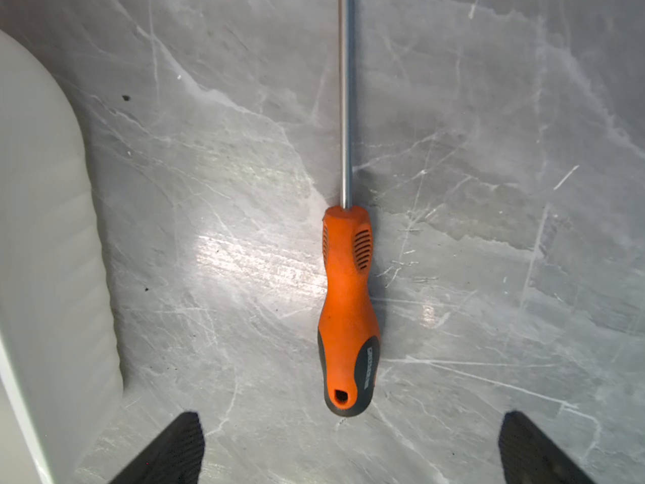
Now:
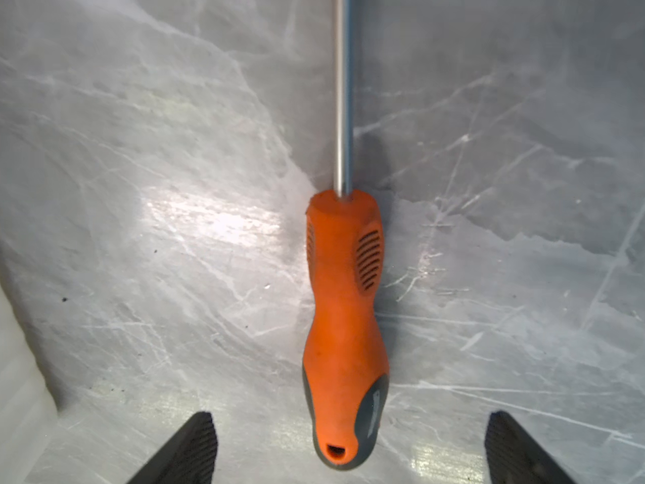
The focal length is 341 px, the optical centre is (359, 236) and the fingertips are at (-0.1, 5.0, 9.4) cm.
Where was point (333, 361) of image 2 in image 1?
[339, 321]
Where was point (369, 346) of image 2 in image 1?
[364, 310]
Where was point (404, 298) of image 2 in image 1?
[390, 285]
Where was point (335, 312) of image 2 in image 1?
[340, 285]
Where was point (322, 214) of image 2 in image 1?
[332, 218]
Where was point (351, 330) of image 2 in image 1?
[351, 298]
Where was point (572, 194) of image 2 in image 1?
[496, 207]
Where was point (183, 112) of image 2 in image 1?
[247, 157]
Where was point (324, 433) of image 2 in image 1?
[333, 380]
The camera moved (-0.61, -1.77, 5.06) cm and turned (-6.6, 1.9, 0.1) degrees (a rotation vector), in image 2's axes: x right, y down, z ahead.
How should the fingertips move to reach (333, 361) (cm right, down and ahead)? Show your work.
In image 1: (339, 321)
Lens distortion: small
Corrected for the turn = (339, 321) rotated by (6.6, -1.9, -0.1) degrees = (328, 280)
Disparity in y = 280 - 361 = -81 px
Pixels from centre = 280 - 236 = 44 px
Depth = (focal length · move down - pixels from centre · move ahead) / disparity = (341 · (-1.77) - 44 · 5.06) / (-81) = (-603.57 - 222.64) / (-81) = -826.21 / (-81) = 10.2 cm
Right of the camera ≈ -0.8 cm
Down from the camera ≈ 3.5 cm
Offset = (right, down, depth) - fingertips = (-0.8, 3.5, 10.2) - (-0.1, 5.0, 9.4) = (-0.7, -1.5, 0.8) cm
If I closed now, would that point be between the fingertips? maybe
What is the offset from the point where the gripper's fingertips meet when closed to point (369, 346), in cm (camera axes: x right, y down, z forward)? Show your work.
In image 1: (364, 310)
Lens distortion: small
Corrected for the turn = (364, 310) rotated by (6.6, -1.9, -0.1) degrees = (353, 270)
Disparity in y = 270 - 346 = -76 px
Pixels from centre = 270 - 236 = 34 px
Depth = (focal length · move down - pixels from centre · move ahead) / disparity = (341 · (-1.77) - 34 · 5.06) / (-76) = (-603.57 - 172.04) / (-76) = -775.61 / (-76) = 10.2 cm
Right of the camera ≈ 0.3 cm
Down from the camera ≈ 3.1 cm
Offset = (right, down, depth) - fingertips = (0.3, 3.1, 10.2) - (-0.1, 5.0, 9.4) = (0.4, -1.9, 0.8) cm
If I closed now, would that point be between the fingertips? no
